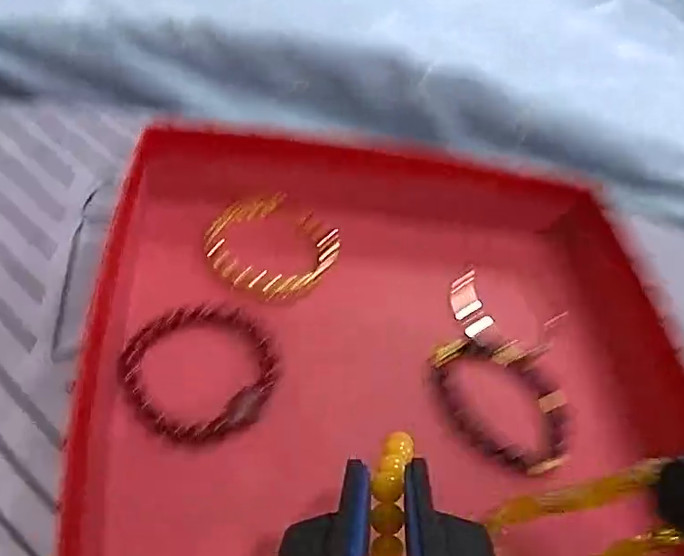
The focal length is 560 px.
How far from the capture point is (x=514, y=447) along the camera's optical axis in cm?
22.1

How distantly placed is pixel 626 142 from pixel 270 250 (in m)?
0.32

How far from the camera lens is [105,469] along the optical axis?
0.17m

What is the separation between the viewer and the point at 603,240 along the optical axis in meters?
0.28

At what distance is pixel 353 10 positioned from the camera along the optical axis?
1.326 ft

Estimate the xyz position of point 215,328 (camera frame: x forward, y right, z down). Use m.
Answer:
(0.229, -0.053, 0.021)

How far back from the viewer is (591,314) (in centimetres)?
28.0

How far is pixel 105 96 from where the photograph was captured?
363 mm

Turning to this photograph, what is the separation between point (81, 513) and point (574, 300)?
26.1 centimetres

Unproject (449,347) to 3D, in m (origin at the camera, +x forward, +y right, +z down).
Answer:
(0.245, 0.048, 0.031)

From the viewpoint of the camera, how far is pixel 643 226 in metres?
0.36

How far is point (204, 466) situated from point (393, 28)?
0.34 meters

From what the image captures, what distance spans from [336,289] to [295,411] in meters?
0.07

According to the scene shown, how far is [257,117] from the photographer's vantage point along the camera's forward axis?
0.39 metres

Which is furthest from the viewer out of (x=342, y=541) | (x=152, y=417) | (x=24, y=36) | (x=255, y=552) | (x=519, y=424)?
(x=24, y=36)

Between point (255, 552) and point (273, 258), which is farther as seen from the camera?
point (273, 258)

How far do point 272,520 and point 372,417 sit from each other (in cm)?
6.0

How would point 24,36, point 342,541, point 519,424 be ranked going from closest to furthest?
point 342,541 < point 519,424 < point 24,36

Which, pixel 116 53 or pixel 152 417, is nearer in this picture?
pixel 152 417

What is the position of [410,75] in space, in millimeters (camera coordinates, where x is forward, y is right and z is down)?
(378, 47, -146)

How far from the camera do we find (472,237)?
30.4 centimetres

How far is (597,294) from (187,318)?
210 millimetres

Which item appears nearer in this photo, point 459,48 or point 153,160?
point 153,160
